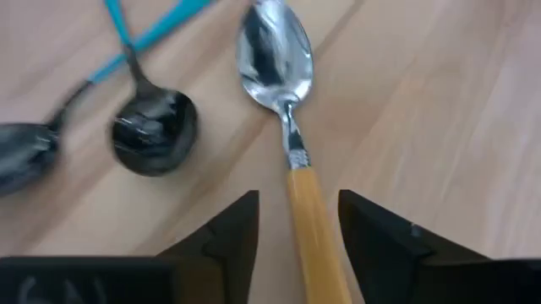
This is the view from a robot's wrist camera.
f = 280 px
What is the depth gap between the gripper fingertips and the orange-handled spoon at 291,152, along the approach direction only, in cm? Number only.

2.9

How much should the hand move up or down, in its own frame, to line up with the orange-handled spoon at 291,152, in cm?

up 0.9

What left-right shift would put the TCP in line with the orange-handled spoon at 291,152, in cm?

left 0.1

